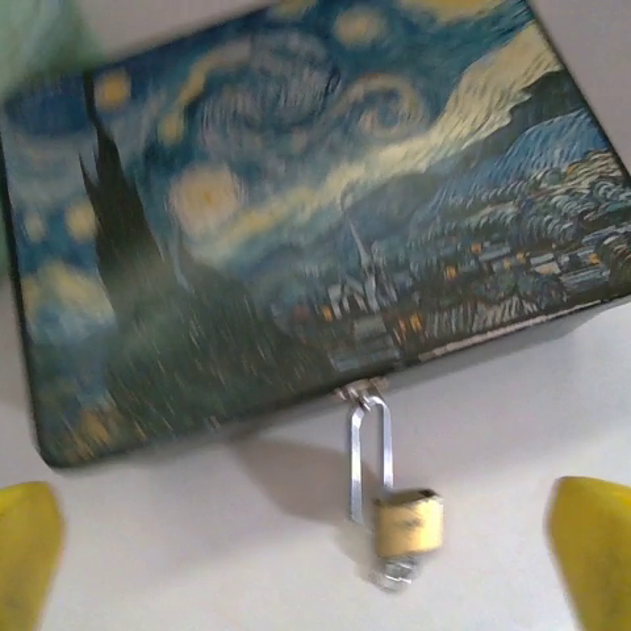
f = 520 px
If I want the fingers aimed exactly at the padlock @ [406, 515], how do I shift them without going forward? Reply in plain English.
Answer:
Move 1.9 inches right and 4.2 inches down to align with the padlock @ [406, 515].
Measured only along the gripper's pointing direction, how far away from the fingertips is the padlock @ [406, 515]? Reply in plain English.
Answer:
About 3.9 inches along the axis.
